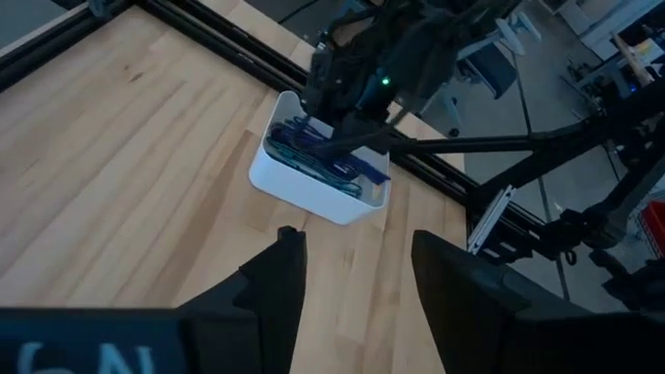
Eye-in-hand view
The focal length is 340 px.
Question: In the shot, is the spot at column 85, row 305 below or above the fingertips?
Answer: below

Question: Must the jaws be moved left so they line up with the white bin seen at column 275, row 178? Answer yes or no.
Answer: yes

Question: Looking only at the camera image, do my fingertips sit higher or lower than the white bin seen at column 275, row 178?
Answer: lower

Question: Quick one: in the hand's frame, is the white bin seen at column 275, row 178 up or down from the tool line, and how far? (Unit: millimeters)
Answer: 83 millimetres down

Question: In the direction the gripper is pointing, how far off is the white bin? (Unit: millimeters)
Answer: 334 millimetres

